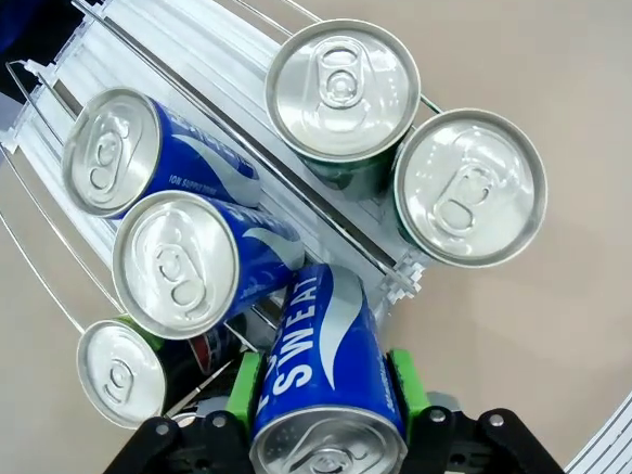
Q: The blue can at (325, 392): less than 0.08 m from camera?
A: no
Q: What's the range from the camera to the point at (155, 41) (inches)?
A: 11.0 in
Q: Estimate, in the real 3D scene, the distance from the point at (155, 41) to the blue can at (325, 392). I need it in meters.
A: 0.305 m
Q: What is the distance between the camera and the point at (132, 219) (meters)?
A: 0.129 m
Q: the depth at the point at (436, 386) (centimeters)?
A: 25.7 cm
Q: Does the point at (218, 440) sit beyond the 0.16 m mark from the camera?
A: no
